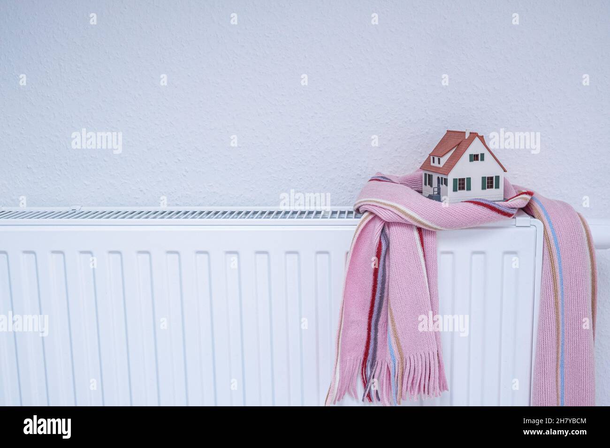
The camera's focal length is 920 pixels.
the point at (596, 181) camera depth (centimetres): 116.2
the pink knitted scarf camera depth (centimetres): 106.0
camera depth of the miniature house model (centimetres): 107.9
